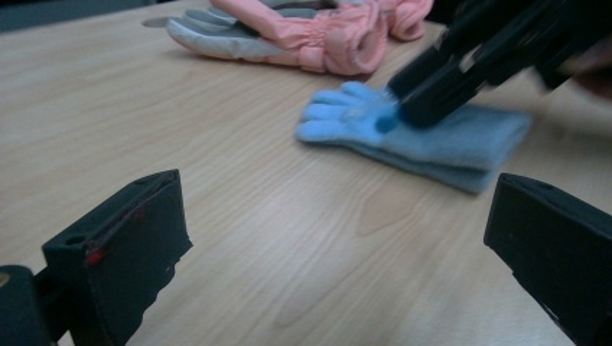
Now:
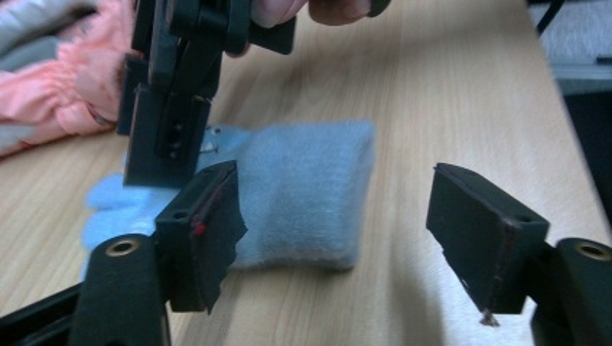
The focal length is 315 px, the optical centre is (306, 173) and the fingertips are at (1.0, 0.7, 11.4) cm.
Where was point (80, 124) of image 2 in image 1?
[311, 61]
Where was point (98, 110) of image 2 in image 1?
[328, 57]
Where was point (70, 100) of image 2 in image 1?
[315, 43]
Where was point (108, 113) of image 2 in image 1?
[333, 61]
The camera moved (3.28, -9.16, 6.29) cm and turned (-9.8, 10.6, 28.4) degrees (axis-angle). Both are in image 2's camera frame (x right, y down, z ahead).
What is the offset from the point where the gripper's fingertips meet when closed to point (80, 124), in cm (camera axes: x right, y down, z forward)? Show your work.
Match in image 1: (311, 61)
Lens distortion: small
With the camera's turn undone = (311, 61) rotated by (9.8, -10.6, -28.4) degrees = (178, 21)
Parallax in y = 21 - 124 = -103 px
Pixels from centre = 21 - 173 = -152 px
Depth = (focal length * move down - pixels from centre * move ahead) / parallax = (315 * (-9.16) - (-152) * 6.29) / (-103) = (-2885.4 - (-956.08)) / (-103) = -1929.32 / (-103) = 18.7 cm
Right of the camera ≈ -13.6 cm
Down from the camera ≈ -2.9 cm
Offset = (right, down, depth) - fingertips = (-13.6, -2.9, 18.7) - (1.0, 0.7, 11.4) = (-14.6, -3.6, 7.3) cm
Between the fingers? no
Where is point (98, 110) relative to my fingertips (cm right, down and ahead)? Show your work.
Match in image 1: (328, 57)
Lens distortion: small
With the camera's turn undone = (328, 57) rotated by (9.8, -10.6, -28.4) degrees = (193, 9)
Parallax in y = 9 - 110 = -101 px
Pixels from centre = 9 - 173 = -164 px
Depth = (focal length * move down - pixels from centre * move ahead) / parallax = (315 * (-9.16) - (-164) * 6.29) / (-101) = (-2885.4 - (-1031.56)) / (-101) = -1853.84 / (-101) = 18.4 cm
Right of the camera ≈ -12.3 cm
Down from the camera ≈ -3.7 cm
Offset = (right, down, depth) - fingertips = (-12.3, -3.7, 18.4) - (1.0, 0.7, 11.4) = (-13.3, -4.4, 7.0) cm
Between the fingers? no
